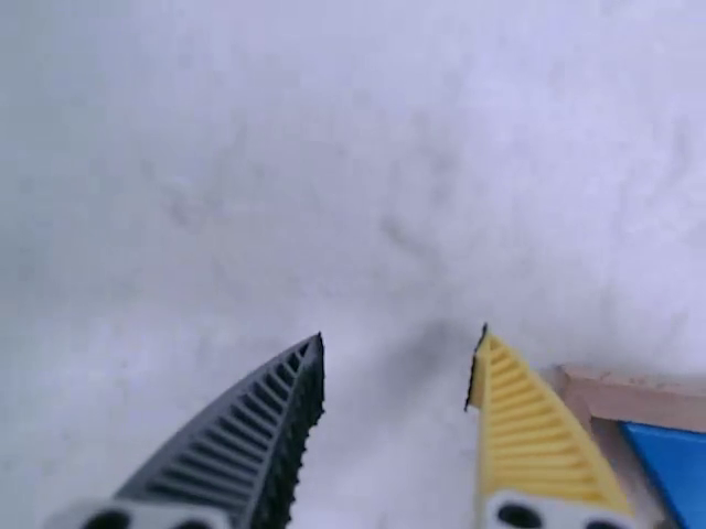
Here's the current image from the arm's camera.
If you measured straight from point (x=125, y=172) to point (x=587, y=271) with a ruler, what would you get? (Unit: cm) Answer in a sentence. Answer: Point (x=125, y=172) and point (x=587, y=271) are 12.0 centimeters apart.
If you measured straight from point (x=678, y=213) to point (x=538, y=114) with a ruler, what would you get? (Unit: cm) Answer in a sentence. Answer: Point (x=678, y=213) and point (x=538, y=114) are 4.4 centimeters apart.
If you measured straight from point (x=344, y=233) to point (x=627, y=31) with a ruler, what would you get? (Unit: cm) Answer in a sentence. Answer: Point (x=344, y=233) and point (x=627, y=31) are 8.1 centimeters apart.
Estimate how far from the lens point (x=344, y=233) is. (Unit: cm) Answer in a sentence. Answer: In this image, the depth of point (x=344, y=233) is roughly 12.7 centimeters.
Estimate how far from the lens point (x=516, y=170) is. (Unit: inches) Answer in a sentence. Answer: Point (x=516, y=170) lies at roughly 4.8 inches from the camera.
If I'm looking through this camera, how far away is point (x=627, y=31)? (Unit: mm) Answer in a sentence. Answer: The z-distance from the camera to point (x=627, y=31) is 115 millimeters.
